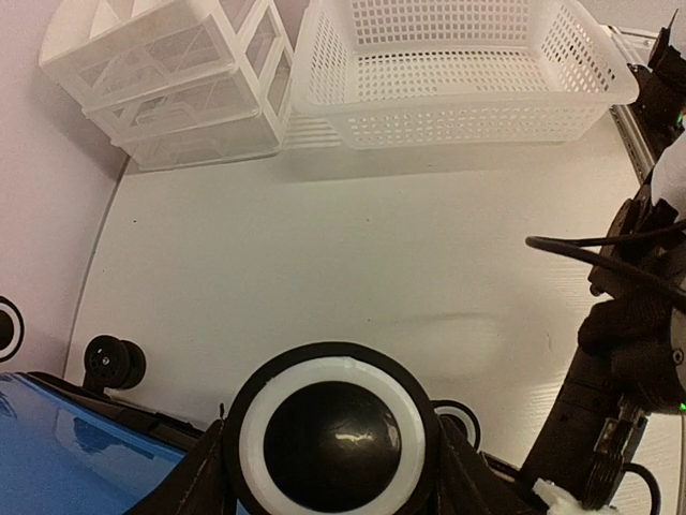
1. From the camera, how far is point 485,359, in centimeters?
28.3 cm, roughly.
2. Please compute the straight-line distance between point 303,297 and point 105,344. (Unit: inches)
Approximately 8.4 in.
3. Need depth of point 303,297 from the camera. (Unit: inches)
Roughly 13.6 in.
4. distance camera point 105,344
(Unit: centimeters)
That's 31.6 cm.
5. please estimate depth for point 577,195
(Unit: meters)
Estimated at 0.321 m.
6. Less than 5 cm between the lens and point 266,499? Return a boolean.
false
